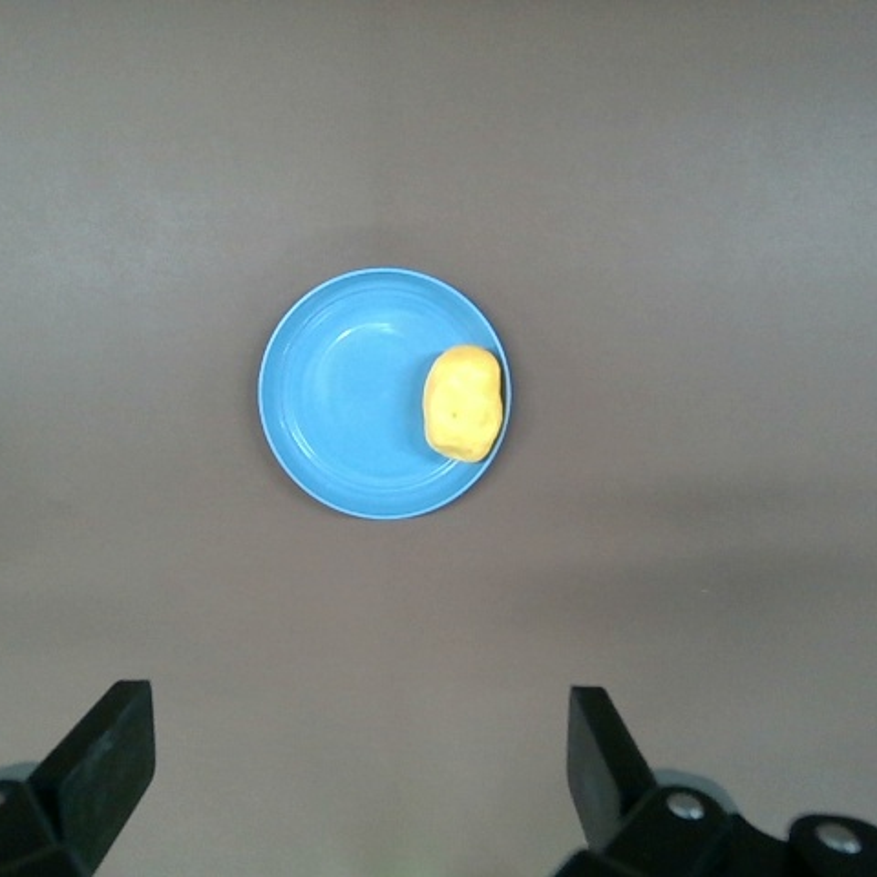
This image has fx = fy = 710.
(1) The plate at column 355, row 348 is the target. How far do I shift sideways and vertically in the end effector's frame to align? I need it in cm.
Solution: 3.2 cm to the left, 8.7 cm up.
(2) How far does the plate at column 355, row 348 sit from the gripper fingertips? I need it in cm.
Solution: 43.3 cm.
